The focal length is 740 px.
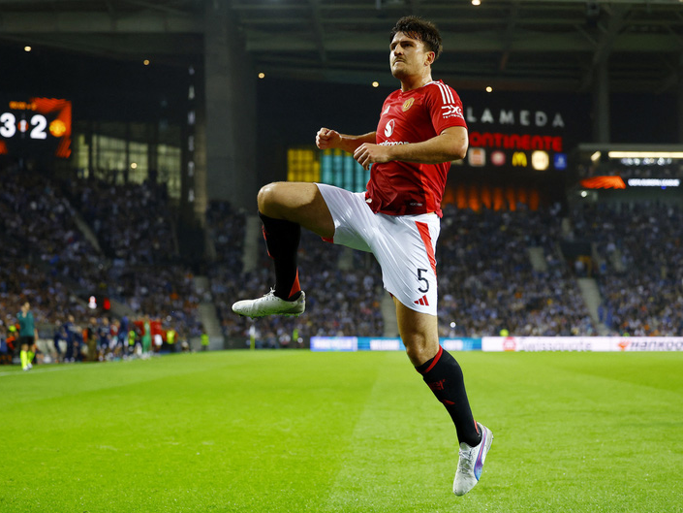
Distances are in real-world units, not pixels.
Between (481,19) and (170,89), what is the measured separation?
21283 millimetres

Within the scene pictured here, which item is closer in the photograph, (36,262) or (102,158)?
(36,262)

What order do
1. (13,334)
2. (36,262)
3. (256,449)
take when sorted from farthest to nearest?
(36,262) → (13,334) → (256,449)

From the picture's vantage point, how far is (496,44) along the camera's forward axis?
153 ft

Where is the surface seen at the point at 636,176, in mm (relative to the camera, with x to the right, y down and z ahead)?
(19584, -5347, 49470)

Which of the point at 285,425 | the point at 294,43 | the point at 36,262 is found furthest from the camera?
the point at 294,43

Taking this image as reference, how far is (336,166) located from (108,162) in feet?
52.4

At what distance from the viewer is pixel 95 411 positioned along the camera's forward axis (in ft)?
36.3

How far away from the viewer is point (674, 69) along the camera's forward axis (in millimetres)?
49510

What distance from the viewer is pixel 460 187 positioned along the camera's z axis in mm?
52653

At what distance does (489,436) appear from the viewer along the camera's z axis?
5320mm

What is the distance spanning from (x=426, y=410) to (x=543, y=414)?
5.60ft

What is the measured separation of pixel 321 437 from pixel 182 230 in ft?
123

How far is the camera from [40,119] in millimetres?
42257

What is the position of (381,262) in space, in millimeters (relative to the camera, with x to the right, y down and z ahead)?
(269, 39, 5032)

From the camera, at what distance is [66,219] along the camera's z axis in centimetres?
4092

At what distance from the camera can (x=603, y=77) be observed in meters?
48.2

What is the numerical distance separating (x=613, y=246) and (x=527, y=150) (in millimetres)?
9485

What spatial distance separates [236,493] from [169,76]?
48.1 meters

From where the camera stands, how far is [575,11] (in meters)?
42.8

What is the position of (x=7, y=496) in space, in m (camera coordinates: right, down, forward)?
(-2.57, 1.85, 5.71)

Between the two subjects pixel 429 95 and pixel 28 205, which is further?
pixel 28 205

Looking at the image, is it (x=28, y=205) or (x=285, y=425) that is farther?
(x=28, y=205)
